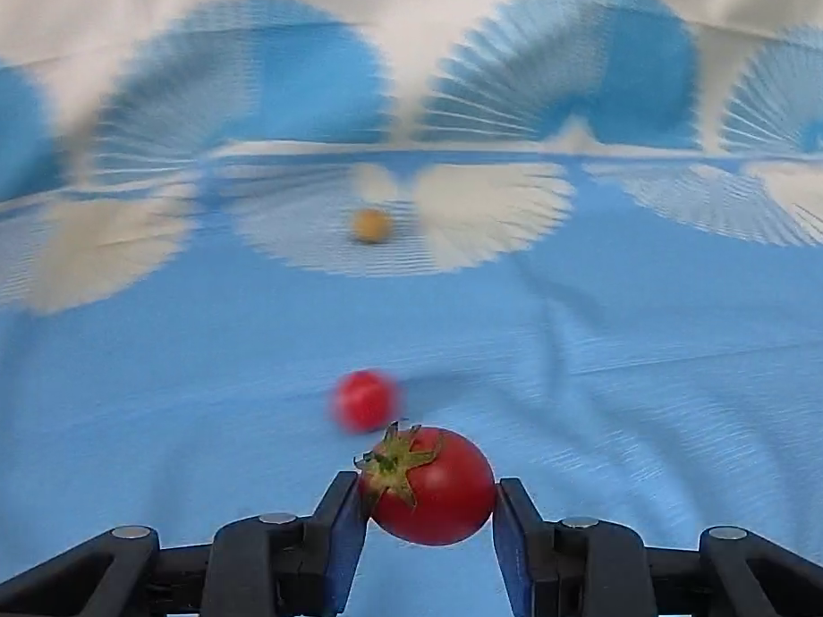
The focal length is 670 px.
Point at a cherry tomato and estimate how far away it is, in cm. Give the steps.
Pixel: (425, 483)
Edges: (419, 543), (435, 428)
Span in pixels = sqrt((435 - 419)**2 + (543 - 428)**2) = 116 px
True span ~ 2.3 cm
Depth = focal length * true span / span in pixels = 670 * 2.3 / 116 = 13.3 cm
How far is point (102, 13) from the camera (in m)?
0.466
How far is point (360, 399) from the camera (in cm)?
31.1
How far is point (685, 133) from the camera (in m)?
0.565
